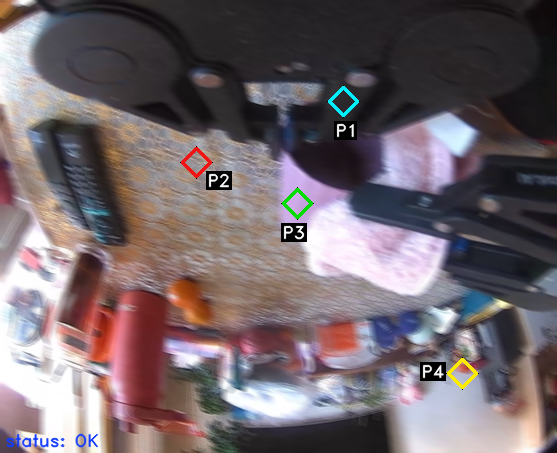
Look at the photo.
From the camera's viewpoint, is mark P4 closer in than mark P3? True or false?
false
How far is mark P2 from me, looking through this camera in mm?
228 millimeters
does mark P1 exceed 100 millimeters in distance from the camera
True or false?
false
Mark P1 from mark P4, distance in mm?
3056 millimeters
